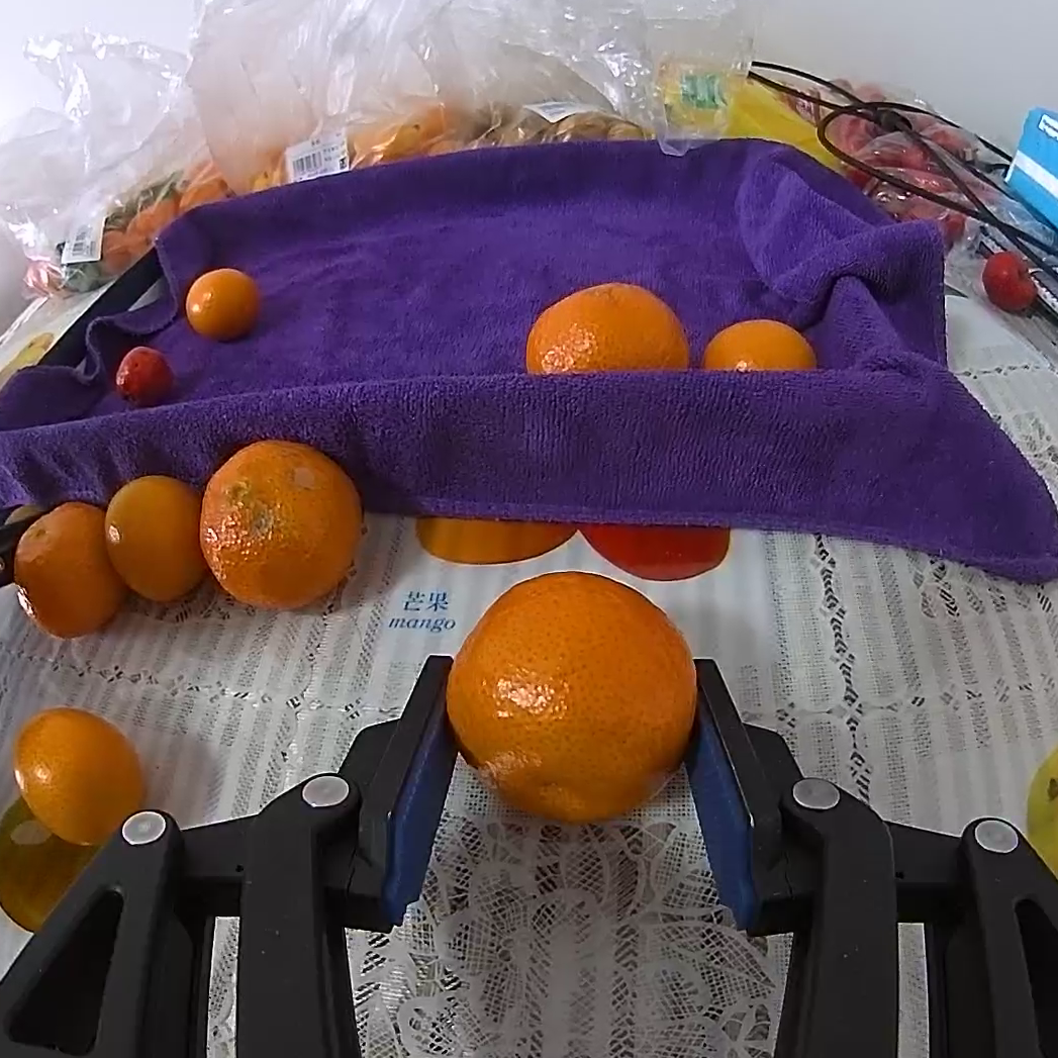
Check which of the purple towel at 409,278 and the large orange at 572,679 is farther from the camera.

the purple towel

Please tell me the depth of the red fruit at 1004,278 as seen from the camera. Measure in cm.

21.0 cm

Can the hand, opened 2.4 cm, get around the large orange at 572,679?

no

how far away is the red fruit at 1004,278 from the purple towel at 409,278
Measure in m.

0.261 m

